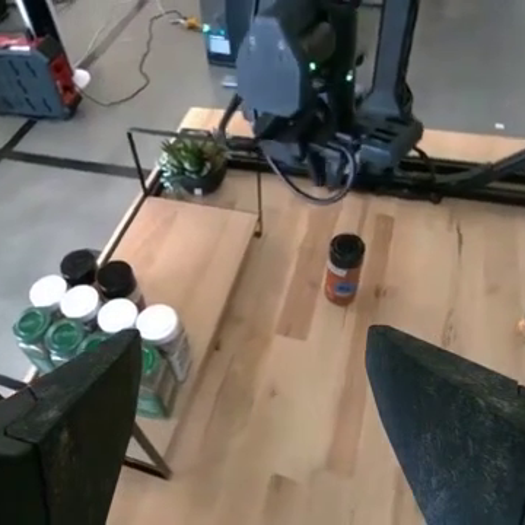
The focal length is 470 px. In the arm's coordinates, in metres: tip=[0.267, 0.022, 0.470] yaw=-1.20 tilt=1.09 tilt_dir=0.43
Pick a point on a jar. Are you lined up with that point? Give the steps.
Jar: pixel (159, 325)
Spot straight below the gripper: below the picture
Error right in the picture: about -0.099 m
Error up in the picture: about 0.235 m
Picture right, in the arm's axes = (cos(yaw), sin(yaw)) = (cos(-1.20), sin(-1.20)) = (0.362, -0.932)
Picture up, in the arm's axes = (-sin(yaw), cos(yaw)) = (0.932, 0.362)
Move = error right * picture right + error up * picture up = -0.099 * (0.362, -0.932) + 0.235 * (0.932, 0.362) = (0.183, 0.177) m
New position = tip + move = (0.267, 0.022) + (0.183, 0.177) = (0.450, 0.199) m
Length of the move = sqrt(0.183^2 + 0.177^2) = 0.255 m
Lined up (within 0.02 m)? 0.255 >= 0.02, so no
